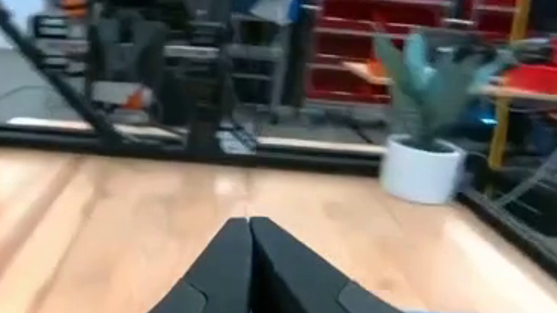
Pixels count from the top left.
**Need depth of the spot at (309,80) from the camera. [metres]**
The estimated depth of the spot at (309,80) from the camera is 3.938 metres.

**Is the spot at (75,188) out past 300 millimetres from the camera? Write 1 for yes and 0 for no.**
1

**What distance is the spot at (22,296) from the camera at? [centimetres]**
From where the picture was taken, the spot at (22,296) is about 36.5 centimetres away.

